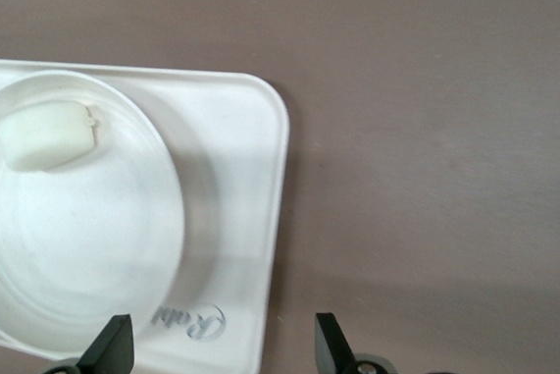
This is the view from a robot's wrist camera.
Of the plate near (61, 246) and the bun near (45, 136), the camera is farther from the plate.
In reality, the bun near (45, 136) is 44 mm wide.
The distance from the camera to the tray near (251, 246) is 254 mm.
